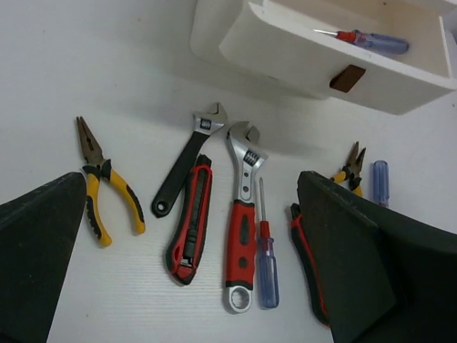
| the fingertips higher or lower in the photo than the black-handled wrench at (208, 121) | lower |
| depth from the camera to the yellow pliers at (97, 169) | 0.41 m |
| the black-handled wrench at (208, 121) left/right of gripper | right |
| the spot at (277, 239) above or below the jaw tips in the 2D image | below |
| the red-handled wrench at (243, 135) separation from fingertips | 0.36 m |
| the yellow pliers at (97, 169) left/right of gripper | left |
